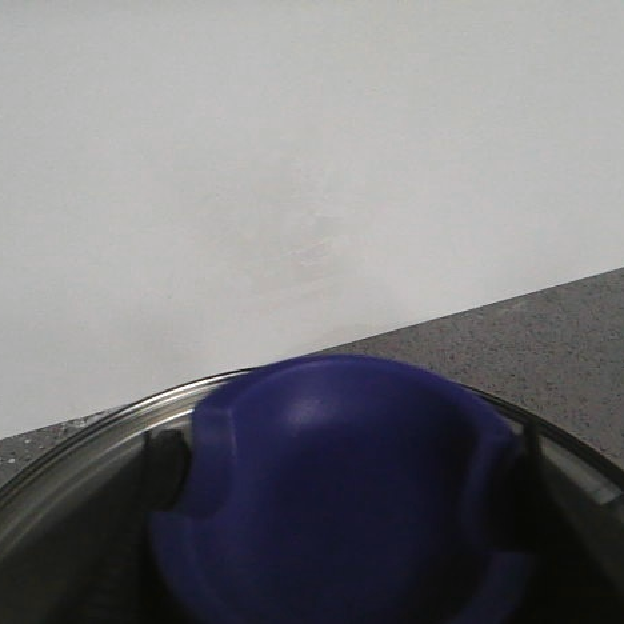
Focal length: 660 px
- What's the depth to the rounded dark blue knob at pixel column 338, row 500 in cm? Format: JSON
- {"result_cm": 11.3}
